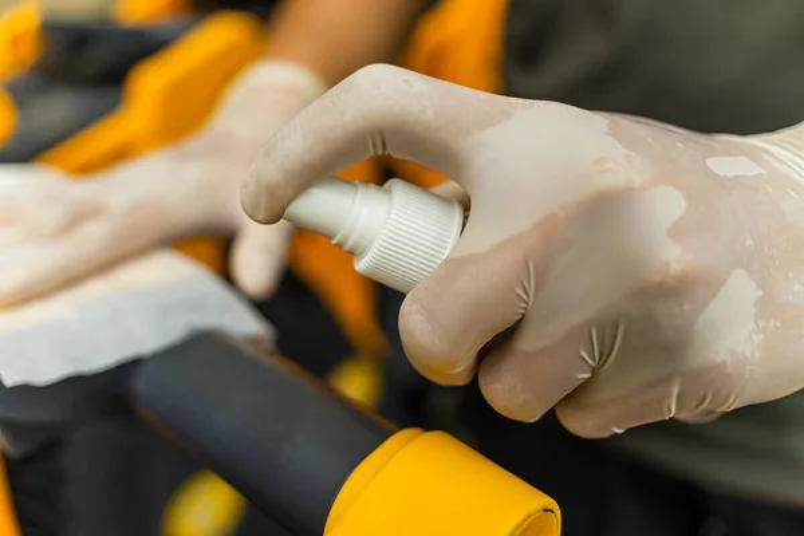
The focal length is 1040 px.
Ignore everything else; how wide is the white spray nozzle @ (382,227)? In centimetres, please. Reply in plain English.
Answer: To fit around the white spray nozzle @ (382,227), the fingers should spread 2.1 cm.
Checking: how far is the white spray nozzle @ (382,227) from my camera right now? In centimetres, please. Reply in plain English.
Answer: In this image, the depth of the white spray nozzle @ (382,227) is roughly 21.5 cm.
